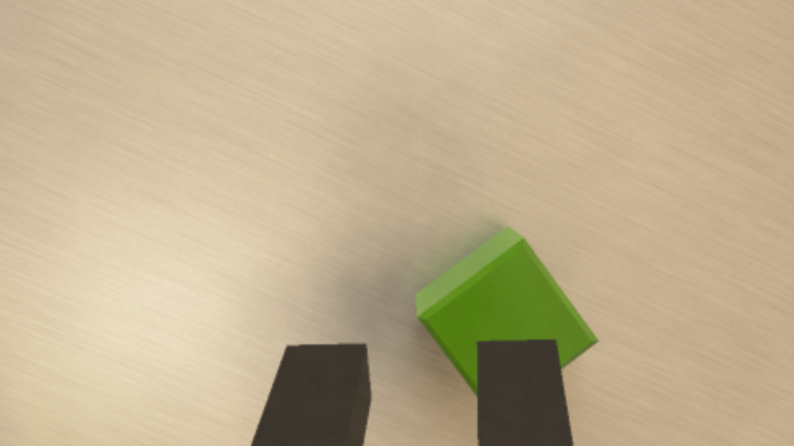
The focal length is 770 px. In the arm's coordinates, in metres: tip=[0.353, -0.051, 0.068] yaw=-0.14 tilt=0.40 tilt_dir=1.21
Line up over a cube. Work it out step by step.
Cube: at (499, 305)
Going straight down, the gripper lands at: (420, 317)
Offset right in the image ≈ 0.018 m
Offset up in the image ≈ 0.003 m
Image right, in the arm's axes = (cos(yaw), sin(yaw)) = (cos(-0.14), sin(-0.14)) = (0.990, -0.140)
Image up, in the arm's axes = (-sin(yaw), cos(yaw)) = (0.140, 0.990)
Move = offset right × image right + offset up × image up = 0.018 × (0.990, -0.140) + 0.003 × (0.140, 0.990) = (0.018, 0.000) m
New position = tip + move = (0.353, -0.051) + (0.018, 0.000) = (0.371, -0.051) m
Length of the move = √(0.018² + 0.000²) = 0.018 m
Already lined up (within 0.02 m)? 0.018 < 0.02, so yes
